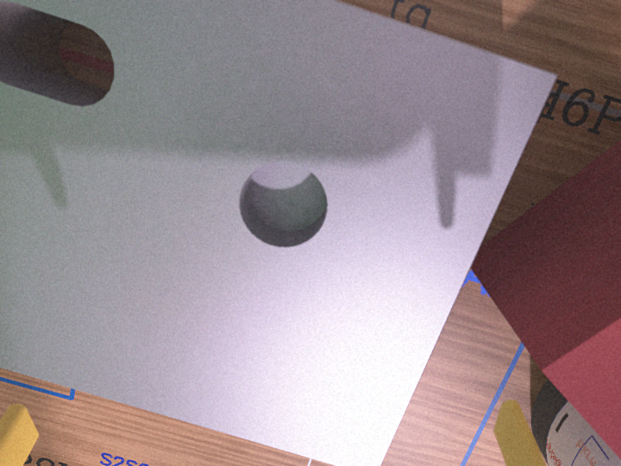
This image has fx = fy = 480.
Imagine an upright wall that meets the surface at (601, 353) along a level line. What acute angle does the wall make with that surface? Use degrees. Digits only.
90
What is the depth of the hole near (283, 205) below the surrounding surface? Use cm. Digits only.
1.5
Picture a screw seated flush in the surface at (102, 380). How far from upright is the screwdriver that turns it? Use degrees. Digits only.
0
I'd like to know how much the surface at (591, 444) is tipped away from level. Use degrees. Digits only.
90
